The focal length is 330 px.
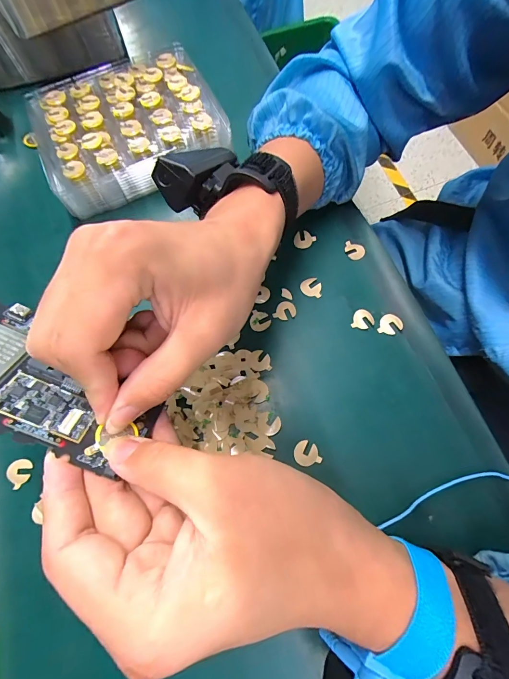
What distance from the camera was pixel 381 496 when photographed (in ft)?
0.738

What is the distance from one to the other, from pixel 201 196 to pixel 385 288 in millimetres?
168

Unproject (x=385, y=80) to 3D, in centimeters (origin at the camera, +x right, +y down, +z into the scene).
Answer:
(10.0, -19.8, 25.4)

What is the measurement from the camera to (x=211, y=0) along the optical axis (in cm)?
46.5

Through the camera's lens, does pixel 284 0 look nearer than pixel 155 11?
No

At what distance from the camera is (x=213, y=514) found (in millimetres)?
127

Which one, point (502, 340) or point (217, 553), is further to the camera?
point (502, 340)

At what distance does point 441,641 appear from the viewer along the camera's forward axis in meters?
0.132

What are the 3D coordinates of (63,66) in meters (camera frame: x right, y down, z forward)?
(-0.228, -0.327, 0.403)

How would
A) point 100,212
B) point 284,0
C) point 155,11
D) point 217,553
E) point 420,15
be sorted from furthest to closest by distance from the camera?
1. point 284,0
2. point 155,11
3. point 100,212
4. point 420,15
5. point 217,553

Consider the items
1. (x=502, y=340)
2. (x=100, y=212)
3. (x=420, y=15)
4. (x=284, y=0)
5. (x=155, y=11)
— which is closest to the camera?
(x=420, y=15)

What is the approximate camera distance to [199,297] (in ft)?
0.525

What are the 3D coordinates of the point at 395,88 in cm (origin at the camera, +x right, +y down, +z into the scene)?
(11.2, -19.8, 26.2)

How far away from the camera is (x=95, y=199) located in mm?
321

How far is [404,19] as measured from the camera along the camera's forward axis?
0.787ft

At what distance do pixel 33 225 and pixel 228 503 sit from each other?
337 millimetres

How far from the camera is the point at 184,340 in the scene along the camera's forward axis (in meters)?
0.162

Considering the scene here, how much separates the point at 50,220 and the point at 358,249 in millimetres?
297

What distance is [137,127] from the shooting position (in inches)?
12.37

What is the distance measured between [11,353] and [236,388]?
0.145 metres

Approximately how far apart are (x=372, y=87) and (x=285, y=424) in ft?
0.890

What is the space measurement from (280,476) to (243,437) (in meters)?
0.111
